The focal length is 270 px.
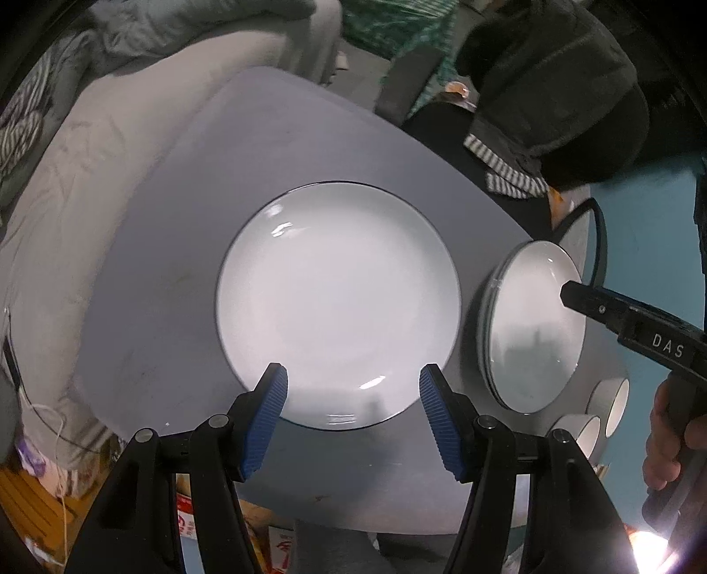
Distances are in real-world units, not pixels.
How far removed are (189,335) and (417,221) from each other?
19.1 centimetres

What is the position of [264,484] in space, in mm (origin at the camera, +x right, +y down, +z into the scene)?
(-79, 169, 194)

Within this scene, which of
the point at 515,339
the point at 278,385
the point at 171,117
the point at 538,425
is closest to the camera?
the point at 278,385

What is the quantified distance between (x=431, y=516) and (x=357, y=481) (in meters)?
0.134

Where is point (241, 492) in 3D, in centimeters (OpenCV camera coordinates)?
(-10.2, 18.1, 18.9)

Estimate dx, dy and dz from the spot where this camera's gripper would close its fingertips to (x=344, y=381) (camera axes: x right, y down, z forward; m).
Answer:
(-0.005, 0.028, 0.065)

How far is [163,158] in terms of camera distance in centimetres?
16.9

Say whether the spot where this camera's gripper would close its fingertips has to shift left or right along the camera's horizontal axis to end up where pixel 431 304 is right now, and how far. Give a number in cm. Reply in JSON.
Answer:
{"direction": "right", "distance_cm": 6.2}

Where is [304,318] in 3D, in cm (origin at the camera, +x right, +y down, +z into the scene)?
(-3.3, 1.5, 19.4)

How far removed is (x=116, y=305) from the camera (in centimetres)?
16.4

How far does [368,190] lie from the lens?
0.178 meters

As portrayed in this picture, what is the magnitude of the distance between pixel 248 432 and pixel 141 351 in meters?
0.171

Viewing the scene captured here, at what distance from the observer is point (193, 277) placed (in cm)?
18.2

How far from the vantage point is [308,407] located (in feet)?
0.588

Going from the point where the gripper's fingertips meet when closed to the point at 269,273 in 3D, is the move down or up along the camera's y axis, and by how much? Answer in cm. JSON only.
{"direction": "up", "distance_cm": 5.1}

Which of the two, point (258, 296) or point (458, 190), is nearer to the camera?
point (258, 296)

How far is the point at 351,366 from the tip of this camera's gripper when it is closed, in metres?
0.070

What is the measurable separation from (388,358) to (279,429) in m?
0.107

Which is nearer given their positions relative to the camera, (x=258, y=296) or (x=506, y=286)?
(x=258, y=296)

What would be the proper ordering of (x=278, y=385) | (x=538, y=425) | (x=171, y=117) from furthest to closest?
(x=538, y=425) > (x=171, y=117) > (x=278, y=385)

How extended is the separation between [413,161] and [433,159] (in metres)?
0.023

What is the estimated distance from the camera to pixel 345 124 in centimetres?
20.6

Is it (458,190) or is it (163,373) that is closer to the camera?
(163,373)

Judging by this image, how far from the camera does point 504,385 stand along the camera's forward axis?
0.215 metres

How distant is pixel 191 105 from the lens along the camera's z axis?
17.1cm

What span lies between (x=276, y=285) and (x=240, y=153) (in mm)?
115

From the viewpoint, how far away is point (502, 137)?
48.1 centimetres
